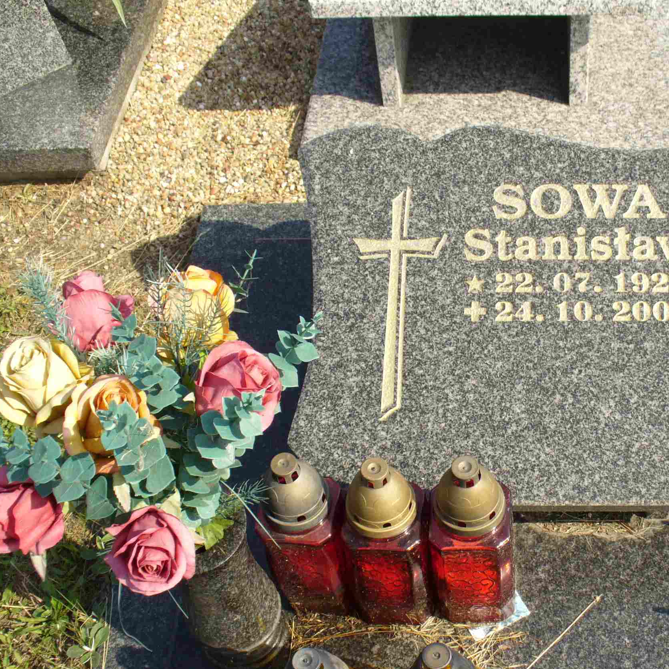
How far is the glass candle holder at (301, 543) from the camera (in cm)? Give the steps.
Opposite edges: (290, 452), (303, 612)
Physical span: about 18.1 cm
Span in pixels = sqrt((303 - 290)^2 + (612 - 452)^2) = 161 px
Focal length: about 1100 px
Distance from the camera = focal length * physical span / span in pixels = 1100 * 18.1 / 161 = 123.7 cm
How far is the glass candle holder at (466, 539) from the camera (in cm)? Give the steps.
Opposite edges: (465, 455), (476, 623)
Physical span: about 18.9 cm
Span in pixels = sqrt((476 - 465)^2 + (623 - 455)^2) = 168 px
Distance from the camera = focal length * physical span / span in pixels = 1100 * 18.9 / 168 = 123.8 cm
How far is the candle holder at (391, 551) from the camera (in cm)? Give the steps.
Opposite edges: (379, 457), (389, 624)
Physical span: about 18.8 cm
Span in pixels = sqrt((389 - 379)^2 + (624 - 457)^2) = 167 px
Distance from the camera = focal length * physical span / span in pixels = 1100 * 18.8 / 167 = 123.8 cm
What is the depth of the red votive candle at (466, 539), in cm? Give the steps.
Opposite edges: (467, 455), (473, 623)
Physical span: about 18.8 cm
Span in pixels = sqrt((473 - 467)^2 + (623 - 455)^2) = 168 px
Distance from the camera = focal length * physical span / span in pixels = 1100 * 18.8 / 168 = 123.1 cm
